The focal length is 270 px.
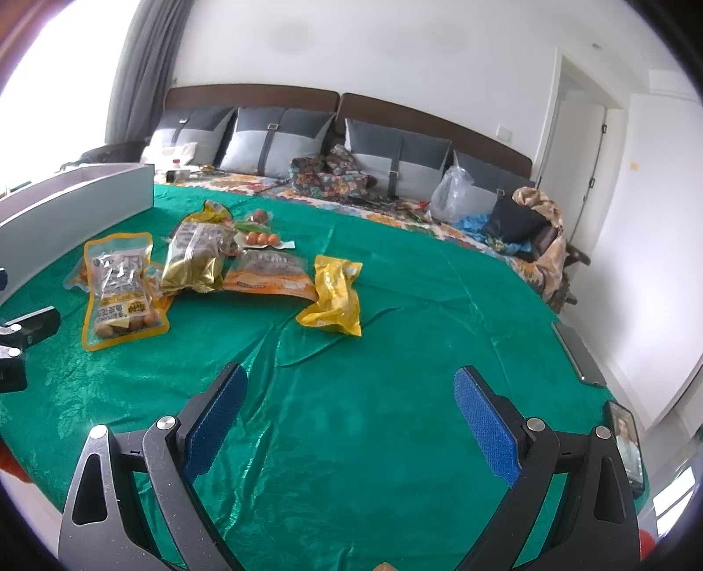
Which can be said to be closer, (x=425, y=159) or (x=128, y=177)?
(x=128, y=177)

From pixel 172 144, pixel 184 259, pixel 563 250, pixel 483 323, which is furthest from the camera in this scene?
pixel 172 144

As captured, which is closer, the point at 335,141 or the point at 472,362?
the point at 472,362

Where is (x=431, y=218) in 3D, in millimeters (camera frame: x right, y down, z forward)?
(401, -343, 1191)

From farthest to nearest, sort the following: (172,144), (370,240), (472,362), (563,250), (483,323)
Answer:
1. (172,144)
2. (563,250)
3. (370,240)
4. (483,323)
5. (472,362)

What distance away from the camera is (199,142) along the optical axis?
3.978 feet

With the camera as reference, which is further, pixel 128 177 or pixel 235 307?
pixel 128 177

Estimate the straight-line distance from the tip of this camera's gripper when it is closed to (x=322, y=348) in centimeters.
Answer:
12.0

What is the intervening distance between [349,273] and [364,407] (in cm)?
18.4

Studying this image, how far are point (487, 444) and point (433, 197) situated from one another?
4.565 ft

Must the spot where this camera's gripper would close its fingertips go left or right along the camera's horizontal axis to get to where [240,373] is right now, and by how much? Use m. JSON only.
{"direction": "left", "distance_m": 0.047}

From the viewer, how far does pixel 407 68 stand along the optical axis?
1.200m

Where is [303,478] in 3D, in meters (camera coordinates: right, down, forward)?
(-0.027, 0.118, 0.139)

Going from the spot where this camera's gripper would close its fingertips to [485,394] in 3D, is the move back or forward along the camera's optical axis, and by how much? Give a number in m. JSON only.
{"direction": "back", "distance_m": 0.045}

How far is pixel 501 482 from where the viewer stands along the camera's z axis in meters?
0.148

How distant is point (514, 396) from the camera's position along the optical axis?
23.2cm

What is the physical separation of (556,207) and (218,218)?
1.609 meters

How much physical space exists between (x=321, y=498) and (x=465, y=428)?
13.6 centimetres

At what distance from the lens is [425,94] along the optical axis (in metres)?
1.263

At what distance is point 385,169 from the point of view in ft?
4.181

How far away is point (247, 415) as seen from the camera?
168 mm

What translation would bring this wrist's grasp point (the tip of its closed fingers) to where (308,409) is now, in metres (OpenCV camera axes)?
(-0.029, 0.051, 0.057)

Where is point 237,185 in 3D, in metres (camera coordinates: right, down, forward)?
(-0.465, -0.456, 1.025)

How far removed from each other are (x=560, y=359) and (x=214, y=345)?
0.455m

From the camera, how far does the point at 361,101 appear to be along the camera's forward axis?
4.187ft

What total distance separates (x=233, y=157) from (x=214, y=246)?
4.297 feet

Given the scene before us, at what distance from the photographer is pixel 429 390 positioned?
226 millimetres
